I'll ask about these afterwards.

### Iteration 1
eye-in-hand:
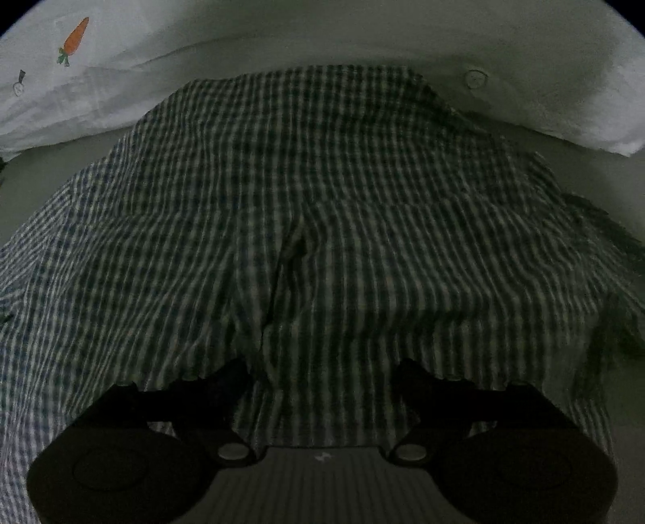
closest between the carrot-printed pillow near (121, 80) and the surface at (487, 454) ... The surface at (487, 454)

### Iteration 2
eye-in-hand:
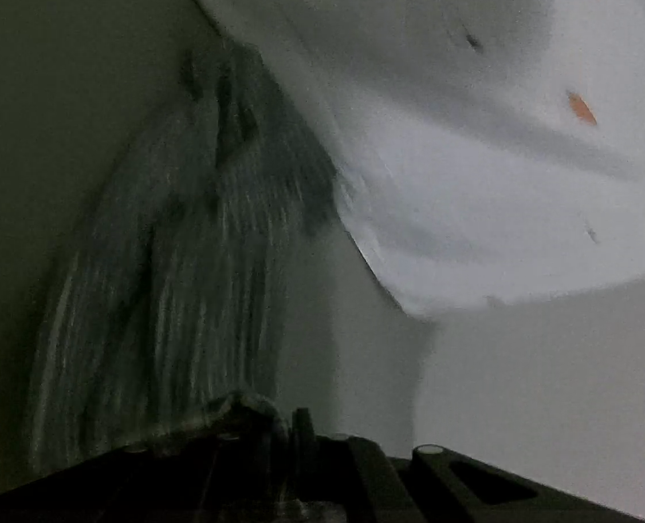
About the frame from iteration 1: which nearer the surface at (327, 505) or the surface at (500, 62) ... The surface at (327, 505)

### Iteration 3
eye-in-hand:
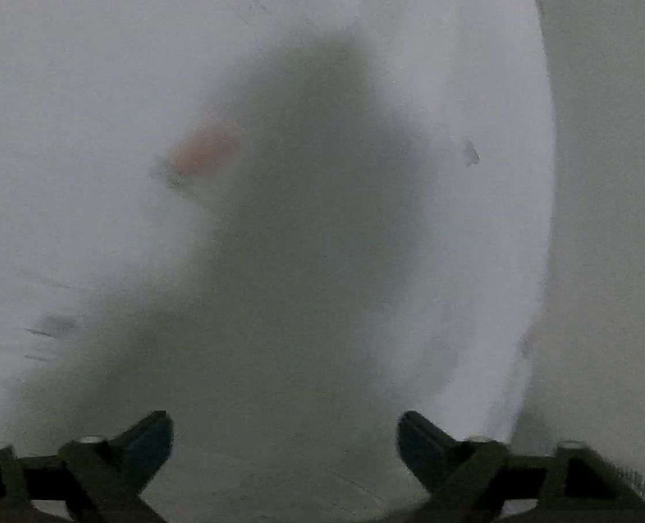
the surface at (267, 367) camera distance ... 26.8 cm
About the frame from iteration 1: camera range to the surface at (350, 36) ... 22.8 cm
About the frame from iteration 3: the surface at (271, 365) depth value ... 26.9 cm
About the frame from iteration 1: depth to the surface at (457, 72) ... 25.3 cm
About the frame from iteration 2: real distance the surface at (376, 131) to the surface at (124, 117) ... 37.3 cm
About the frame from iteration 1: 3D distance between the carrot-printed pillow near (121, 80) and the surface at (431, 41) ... 36.2 cm
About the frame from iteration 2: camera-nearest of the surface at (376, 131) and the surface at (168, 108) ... The surface at (168, 108)
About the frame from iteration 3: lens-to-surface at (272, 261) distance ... 26.0 cm
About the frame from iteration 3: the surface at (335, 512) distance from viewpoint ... 30.6 cm
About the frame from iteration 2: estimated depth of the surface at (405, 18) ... 47.7 cm
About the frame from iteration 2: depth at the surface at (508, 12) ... 44.4 cm
